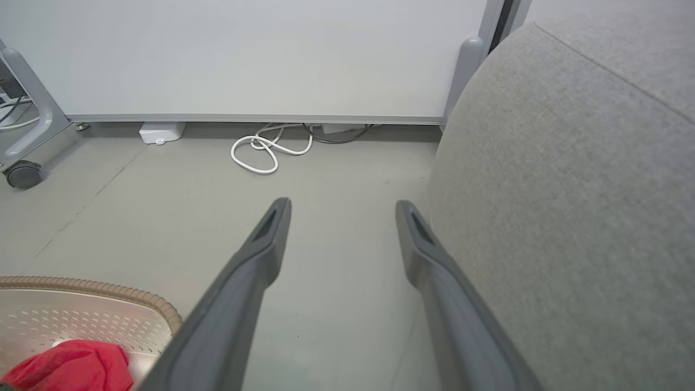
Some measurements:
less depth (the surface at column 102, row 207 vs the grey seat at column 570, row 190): the grey seat at column 570, row 190
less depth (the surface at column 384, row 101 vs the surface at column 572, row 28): the surface at column 572, row 28
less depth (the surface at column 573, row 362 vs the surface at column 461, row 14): the surface at column 573, row 362
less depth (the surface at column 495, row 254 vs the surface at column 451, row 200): the surface at column 495, row 254
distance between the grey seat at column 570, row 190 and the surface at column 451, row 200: 13.6 centimeters
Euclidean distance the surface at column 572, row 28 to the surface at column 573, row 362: 20.4 centimeters
